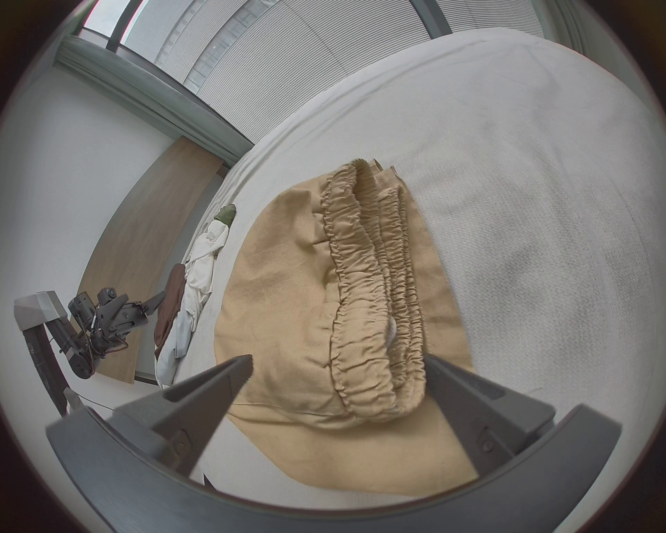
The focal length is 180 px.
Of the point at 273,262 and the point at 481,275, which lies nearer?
the point at 481,275

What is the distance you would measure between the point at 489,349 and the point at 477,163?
0.138 m

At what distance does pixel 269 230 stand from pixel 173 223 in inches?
42.03

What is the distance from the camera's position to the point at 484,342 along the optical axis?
0.240 ft

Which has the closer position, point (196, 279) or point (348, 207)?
point (348, 207)

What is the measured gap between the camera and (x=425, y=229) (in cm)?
11.5

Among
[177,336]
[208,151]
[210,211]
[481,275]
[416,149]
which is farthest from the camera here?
[208,151]

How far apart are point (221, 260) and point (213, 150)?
1.193 meters

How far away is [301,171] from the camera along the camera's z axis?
30.0cm

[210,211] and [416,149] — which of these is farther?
[210,211]

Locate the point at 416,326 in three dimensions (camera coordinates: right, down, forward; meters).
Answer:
(0.047, 0.033, 0.092)

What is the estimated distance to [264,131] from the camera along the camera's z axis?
101.2 cm

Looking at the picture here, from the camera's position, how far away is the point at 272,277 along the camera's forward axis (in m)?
0.160

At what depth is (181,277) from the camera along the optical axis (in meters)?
0.456

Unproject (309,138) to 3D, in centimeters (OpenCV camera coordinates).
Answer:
(-5.4, -30.1, 36.5)

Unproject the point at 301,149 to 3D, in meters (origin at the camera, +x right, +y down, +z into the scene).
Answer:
(-0.069, -0.265, 0.360)

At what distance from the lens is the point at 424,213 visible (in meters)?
0.126

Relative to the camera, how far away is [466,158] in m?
0.117

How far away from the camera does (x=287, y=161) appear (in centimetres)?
37.9

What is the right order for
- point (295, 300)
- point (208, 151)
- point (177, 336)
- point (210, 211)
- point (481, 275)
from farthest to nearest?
1. point (208, 151)
2. point (210, 211)
3. point (177, 336)
4. point (295, 300)
5. point (481, 275)

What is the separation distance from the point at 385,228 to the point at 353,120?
29.3cm

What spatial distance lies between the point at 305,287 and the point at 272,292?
37 mm

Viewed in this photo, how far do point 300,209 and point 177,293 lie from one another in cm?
50.8
